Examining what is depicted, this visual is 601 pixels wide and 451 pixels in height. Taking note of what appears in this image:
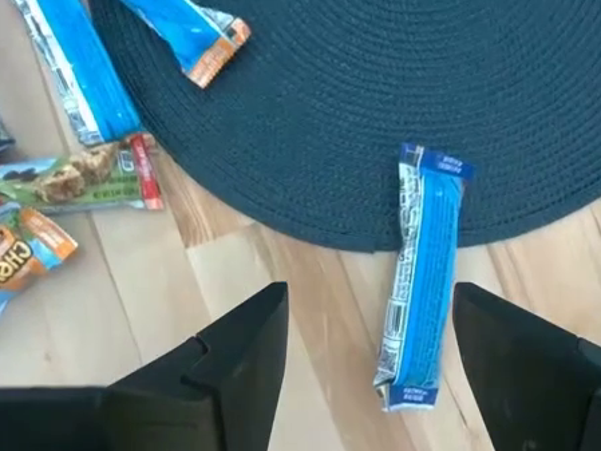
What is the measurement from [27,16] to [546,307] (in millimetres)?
322

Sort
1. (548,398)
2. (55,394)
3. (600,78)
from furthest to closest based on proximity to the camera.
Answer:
(600,78) → (548,398) → (55,394)

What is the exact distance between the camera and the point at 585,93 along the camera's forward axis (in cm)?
23.3

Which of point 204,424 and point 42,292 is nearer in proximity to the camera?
point 204,424

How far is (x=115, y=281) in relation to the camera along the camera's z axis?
0.831 feet

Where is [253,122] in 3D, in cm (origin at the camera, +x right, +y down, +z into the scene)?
(-2.6, -5.8, 24.9)

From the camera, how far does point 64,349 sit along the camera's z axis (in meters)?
0.254

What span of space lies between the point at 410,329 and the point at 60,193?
0.637ft

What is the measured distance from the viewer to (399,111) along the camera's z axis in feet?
0.795

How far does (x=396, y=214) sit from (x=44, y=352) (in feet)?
0.698

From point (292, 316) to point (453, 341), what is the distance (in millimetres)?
90

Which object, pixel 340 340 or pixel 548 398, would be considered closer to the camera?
pixel 548 398

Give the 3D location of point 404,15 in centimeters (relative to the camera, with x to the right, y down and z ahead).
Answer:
(6.0, -12.0, 24.5)

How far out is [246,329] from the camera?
3.08 inches

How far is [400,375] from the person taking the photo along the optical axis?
218 millimetres

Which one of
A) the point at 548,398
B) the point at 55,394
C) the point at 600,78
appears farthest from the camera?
the point at 600,78

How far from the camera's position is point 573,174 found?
0.231 metres

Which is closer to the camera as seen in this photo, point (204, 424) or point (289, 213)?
point (204, 424)

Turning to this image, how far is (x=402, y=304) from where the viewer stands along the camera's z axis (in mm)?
218

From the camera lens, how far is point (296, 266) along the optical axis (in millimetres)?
244

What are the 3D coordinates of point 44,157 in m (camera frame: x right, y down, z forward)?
(-0.147, -0.039, 0.261)

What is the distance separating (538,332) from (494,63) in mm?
209

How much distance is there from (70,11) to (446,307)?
0.257m
